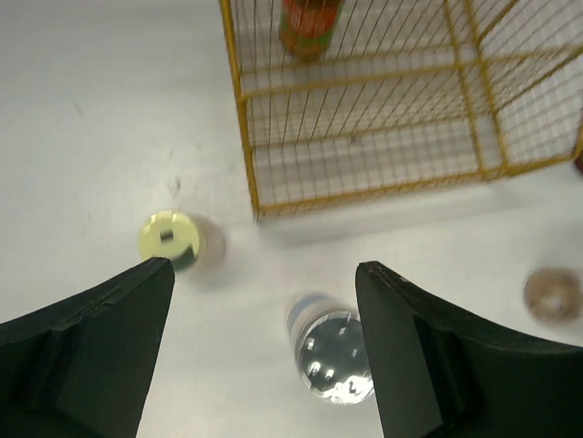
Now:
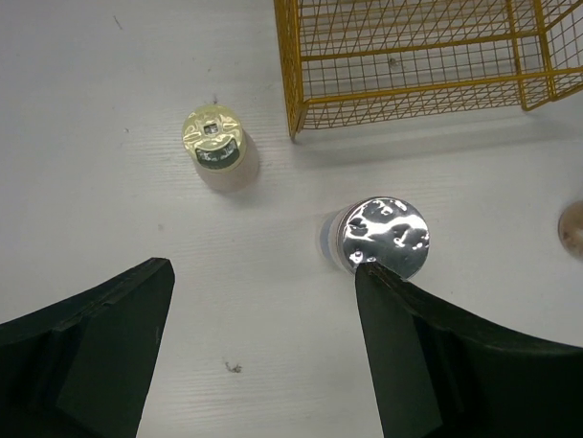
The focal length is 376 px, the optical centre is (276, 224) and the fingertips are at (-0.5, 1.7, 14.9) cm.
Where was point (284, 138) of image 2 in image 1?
[249, 218]
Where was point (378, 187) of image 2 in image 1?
[345, 264]
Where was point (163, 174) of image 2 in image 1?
[128, 261]
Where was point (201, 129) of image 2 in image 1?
[159, 239]
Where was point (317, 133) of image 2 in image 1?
[280, 217]
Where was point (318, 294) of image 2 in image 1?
[289, 378]
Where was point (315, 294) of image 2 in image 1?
[286, 378]
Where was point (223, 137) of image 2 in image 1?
[181, 244]
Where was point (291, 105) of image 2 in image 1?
[253, 188]
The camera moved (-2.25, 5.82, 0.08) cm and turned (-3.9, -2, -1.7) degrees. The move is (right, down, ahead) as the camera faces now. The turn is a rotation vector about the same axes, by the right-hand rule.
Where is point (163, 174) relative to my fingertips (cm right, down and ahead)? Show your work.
In image 1: (128, 261)
Lens distortion: small
Corrected for the turn = (128, 261) rotated by (3.9, 2, 1.7) degrees = (143, 231)
Shift in y = 231 - 174 = 57 px
Pixels from centre = 231 - 224 = 7 px
Depth = (focal length * move down - pixels from centre * move ahead) / shift = (376 * 5.82 - 7 * 0.08) / 57 = (2188.32 - 0.56) / 57 = 2187.76 / 57 = 38.4 cm
Right of the camera ~ -11.7 cm
Down from the camera ~ -5.1 cm
From the fingertips = (right, down, depth) - fingertips = (-11.7, -5.1, 38.4) - (-0.5, 1.7, 14.9) = (-11.2, -6.8, 23.5) cm
Between the fingers? no
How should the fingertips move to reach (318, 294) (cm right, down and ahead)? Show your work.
In image 1: (289, 378)
Lens distortion: small
Corrected for the turn = (289, 378) rotated by (3.9, 2, 1.7) degrees = (298, 350)
Shift in y = 350 - 294 = 56 px
Pixels from centre = 350 - 224 = 126 px
Depth = (focal length * move down - pixels from centre * move ahead) / shift = (376 * 5.82 - 126 * 0.08) / 56 = (2188.32 - 10.08) / 56 = 2178.24 / 56 = 38.9 cm
Right of the camera = (x - centre x) * depth / focal length = (318 - 276) * 38.9 / 376 = 4.3 cm
Down from the camera = (y - centre y) * depth / focal length = (294 - 224) * 38.9 / 376 = 7.2 cm
From the fingertips = (right, down, depth) - fingertips = (4.3, 7.2, 38.9) - (-0.5, 1.7, 14.9) = (4.8, 5.5, 24.0) cm
Between the fingers? no
